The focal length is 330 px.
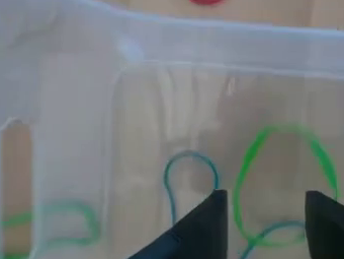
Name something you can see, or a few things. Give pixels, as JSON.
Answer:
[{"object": "green band", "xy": [284, 185]}, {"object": "clear bin", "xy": [42, 82]}]

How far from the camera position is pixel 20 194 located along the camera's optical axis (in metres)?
0.198

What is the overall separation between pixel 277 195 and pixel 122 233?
87 millimetres

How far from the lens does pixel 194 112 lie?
0.565ft

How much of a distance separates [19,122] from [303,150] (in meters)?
0.154

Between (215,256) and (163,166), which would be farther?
(163,166)

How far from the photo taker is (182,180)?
174 millimetres

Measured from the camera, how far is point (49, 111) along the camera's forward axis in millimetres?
190

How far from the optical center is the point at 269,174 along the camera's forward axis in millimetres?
165

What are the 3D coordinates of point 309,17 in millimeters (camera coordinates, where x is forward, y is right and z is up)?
(158, 69, 56)

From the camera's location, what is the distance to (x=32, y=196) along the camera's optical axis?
0.196 meters

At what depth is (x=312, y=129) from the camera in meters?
0.160

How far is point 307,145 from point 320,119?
0.015 meters

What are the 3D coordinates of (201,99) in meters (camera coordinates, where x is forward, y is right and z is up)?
(0.171, 0.016, 0.015)

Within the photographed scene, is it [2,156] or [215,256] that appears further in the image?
[2,156]

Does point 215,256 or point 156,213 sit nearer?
point 215,256

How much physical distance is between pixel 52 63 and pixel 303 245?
16.5cm

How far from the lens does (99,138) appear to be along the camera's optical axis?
18.4 cm
